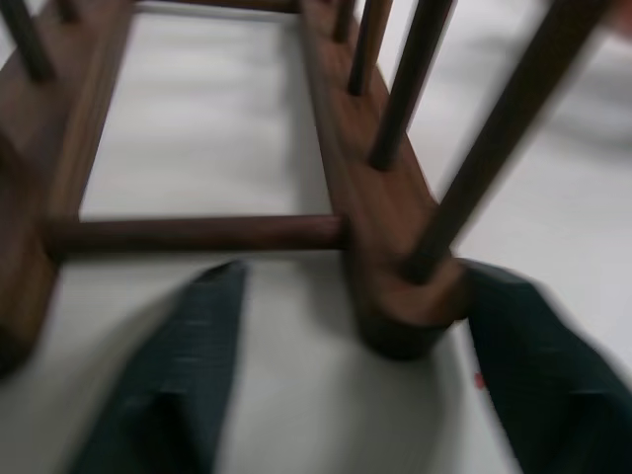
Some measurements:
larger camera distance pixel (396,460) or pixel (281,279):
pixel (281,279)
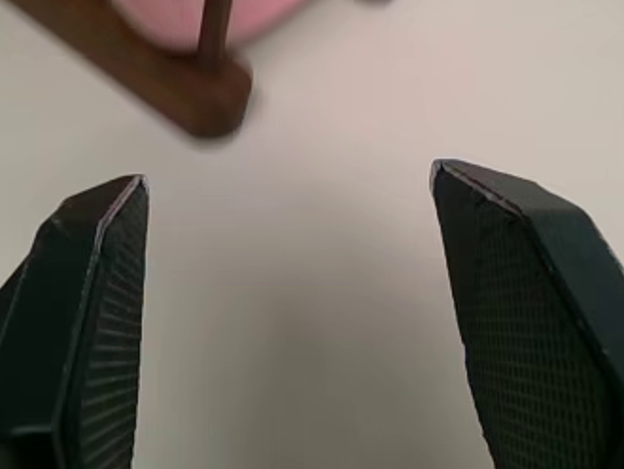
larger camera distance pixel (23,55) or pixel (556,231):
pixel (23,55)
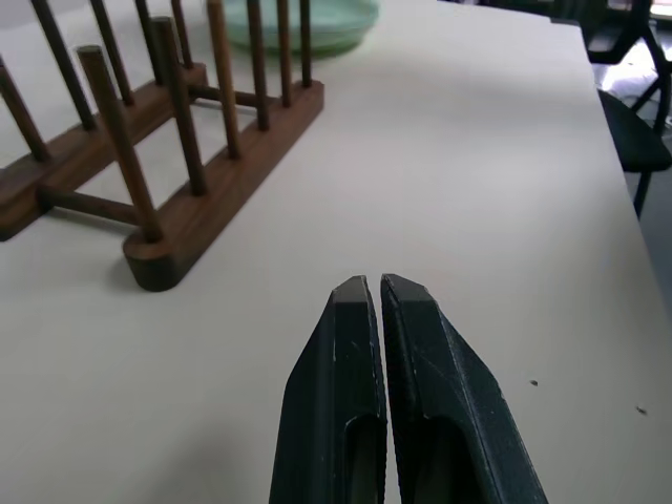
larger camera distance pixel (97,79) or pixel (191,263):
pixel (191,263)
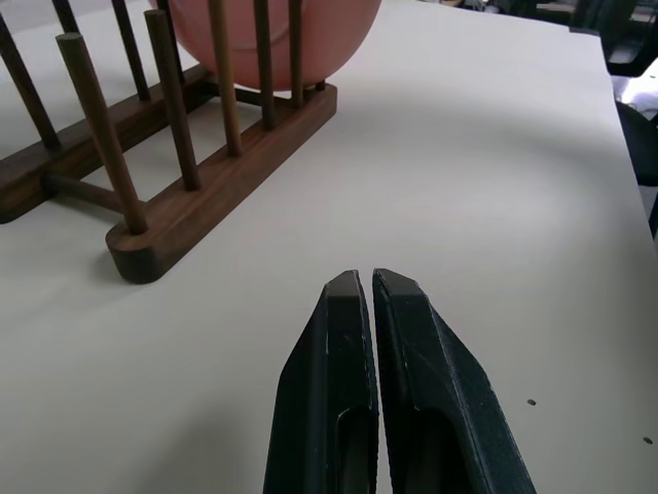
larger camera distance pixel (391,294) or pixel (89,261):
pixel (89,261)
